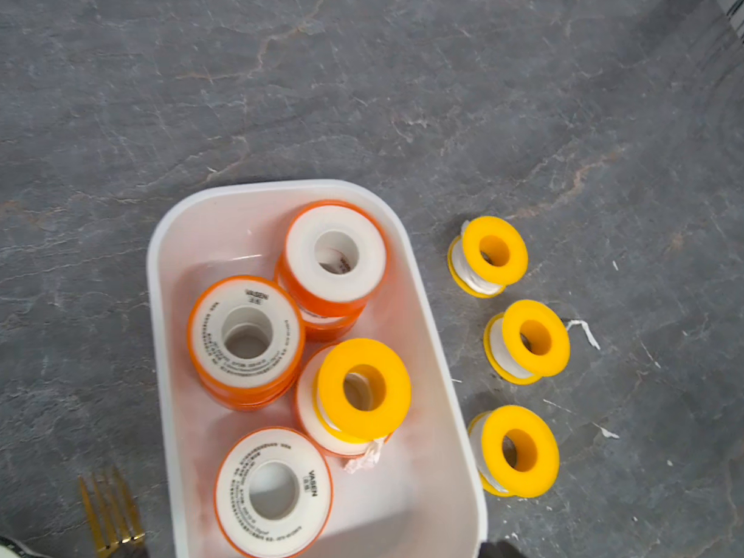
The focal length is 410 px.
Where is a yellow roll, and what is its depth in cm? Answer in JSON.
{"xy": [361, 371], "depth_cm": 25.7}
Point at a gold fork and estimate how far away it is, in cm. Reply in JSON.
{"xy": [115, 528], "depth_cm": 24.6}
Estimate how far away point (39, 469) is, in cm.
25.0
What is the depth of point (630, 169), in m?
0.422
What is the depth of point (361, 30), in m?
0.413
